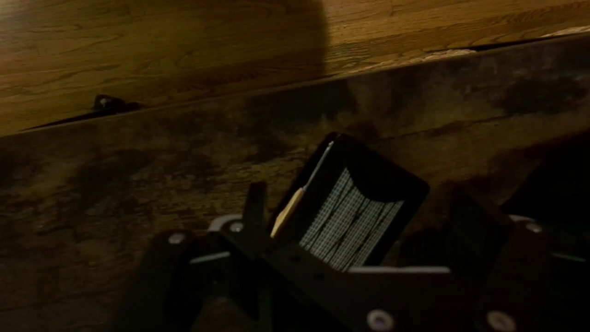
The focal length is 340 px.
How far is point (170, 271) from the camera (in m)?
0.092
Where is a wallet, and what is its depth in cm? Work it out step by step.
Position in the image: (355, 216)
Edges: (296, 178), (396, 237)
Span in the image = √((396 − 296)² + (237 − 178)²) = 116 px
True span ≈ 8.9 cm
Depth = focal length × true span / span in the image = 340 × 8.9 / 116 = 26.1 cm
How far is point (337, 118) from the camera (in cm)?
25.0
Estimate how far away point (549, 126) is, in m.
0.269
